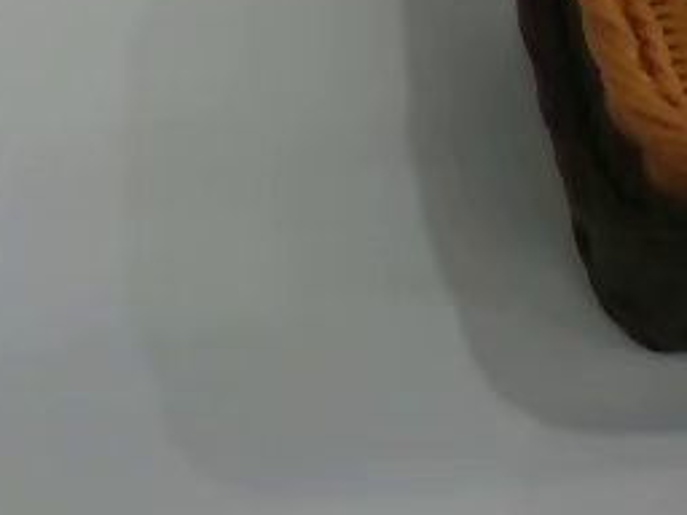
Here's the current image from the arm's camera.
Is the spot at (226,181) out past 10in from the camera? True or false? True
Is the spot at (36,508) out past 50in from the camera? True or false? False
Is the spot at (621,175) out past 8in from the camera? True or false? True
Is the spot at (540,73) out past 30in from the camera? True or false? False
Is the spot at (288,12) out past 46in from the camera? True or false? False
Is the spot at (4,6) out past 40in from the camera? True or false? False
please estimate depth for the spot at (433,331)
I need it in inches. 20.7in
